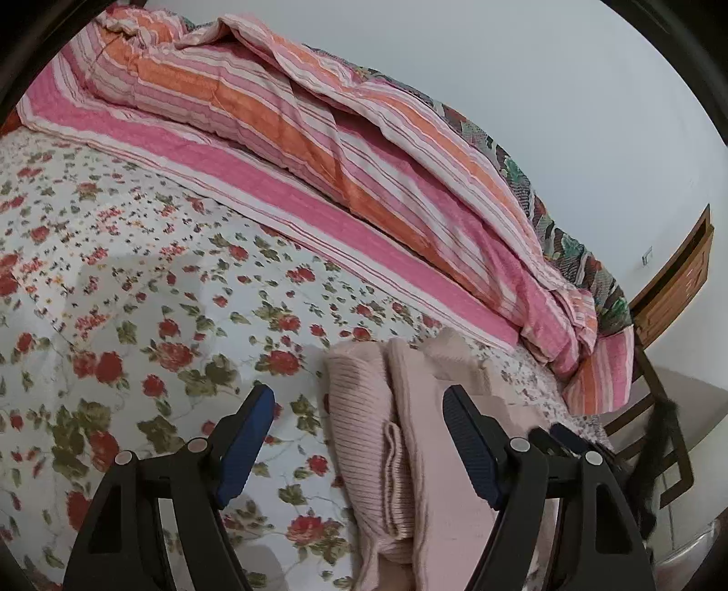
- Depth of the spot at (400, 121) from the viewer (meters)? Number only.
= 0.30
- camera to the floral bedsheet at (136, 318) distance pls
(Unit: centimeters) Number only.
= 13
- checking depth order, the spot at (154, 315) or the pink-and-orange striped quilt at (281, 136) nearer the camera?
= spot at (154, 315)
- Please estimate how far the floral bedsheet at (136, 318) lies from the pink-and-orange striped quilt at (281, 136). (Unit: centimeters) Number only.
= 28
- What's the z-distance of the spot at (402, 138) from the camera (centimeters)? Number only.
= 30
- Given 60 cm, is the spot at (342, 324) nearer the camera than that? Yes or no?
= yes
